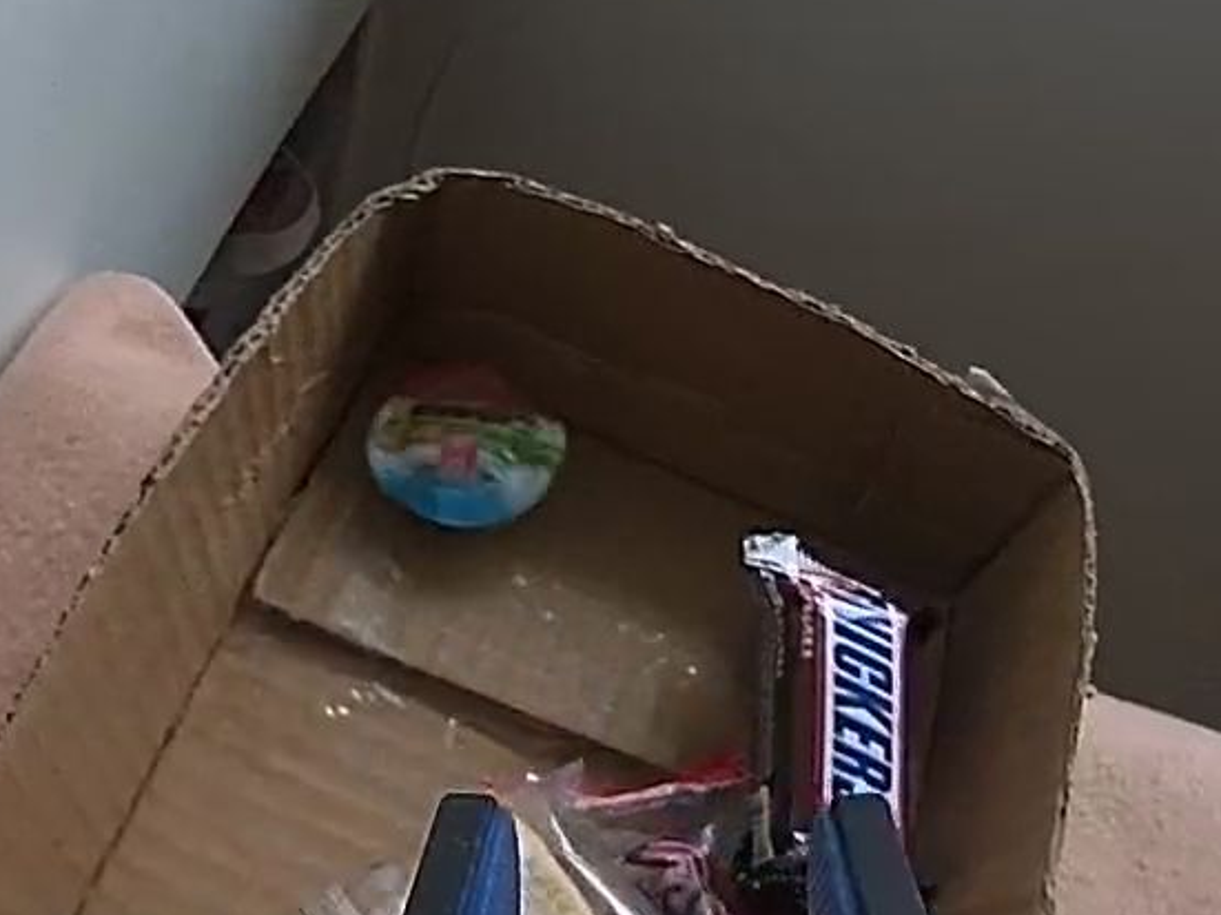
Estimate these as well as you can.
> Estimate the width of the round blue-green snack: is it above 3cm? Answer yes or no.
yes
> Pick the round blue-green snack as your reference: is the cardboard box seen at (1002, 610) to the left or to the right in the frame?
right
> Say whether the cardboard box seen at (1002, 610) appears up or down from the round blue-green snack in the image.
down
